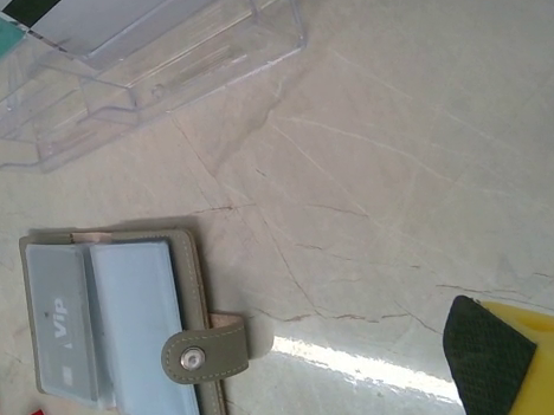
Which side of the frame, left or right, holds the holder near [135, 342]? Answer: left
To move the holder near [135, 342] farther from the middle of the picture, which way would it have to go, right or left? Answer: left
Which way, right or left, is the wrong direction to pan the camera to centre the grey VIP card near [58, 324]? Answer: right
